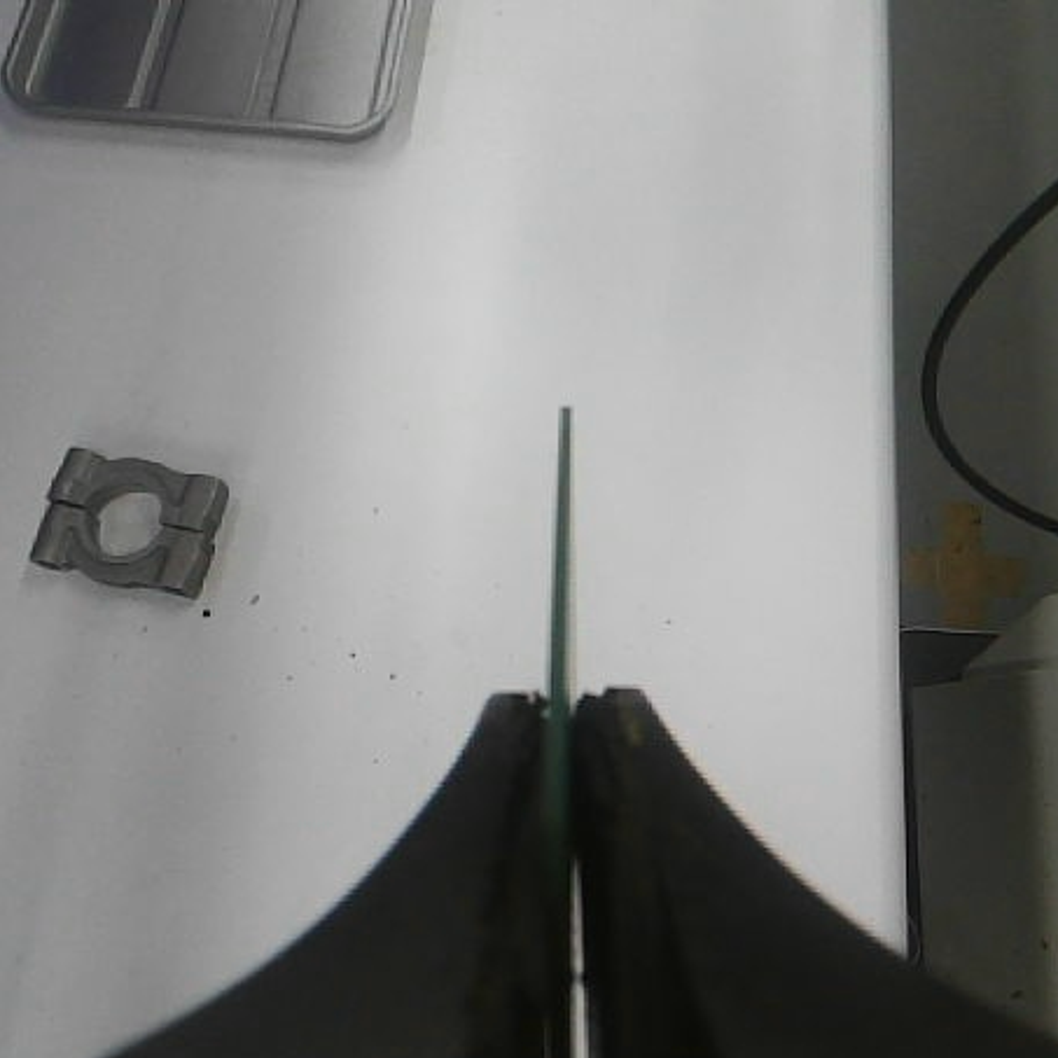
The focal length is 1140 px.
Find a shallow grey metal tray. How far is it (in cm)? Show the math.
Position in the image: (302, 68)
Edges: (3, 70), (398, 70)
Span in the image = 398 - 3 = 395 px
Real span ≈ 14.4 cm
Distance from the camera = focal length * real span / span in the image = 1140 * 14.4 / 395 = 41.6 cm
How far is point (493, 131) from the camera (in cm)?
42.2
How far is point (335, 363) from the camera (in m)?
0.39
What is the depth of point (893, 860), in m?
0.33
